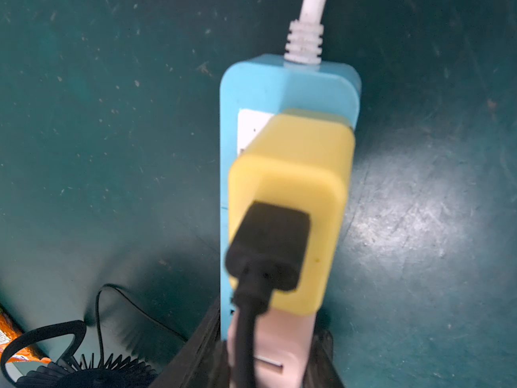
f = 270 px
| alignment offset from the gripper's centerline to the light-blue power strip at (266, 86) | Right by 0.2cm, up by 8.2cm. |
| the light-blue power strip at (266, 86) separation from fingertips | 8.7cm. |
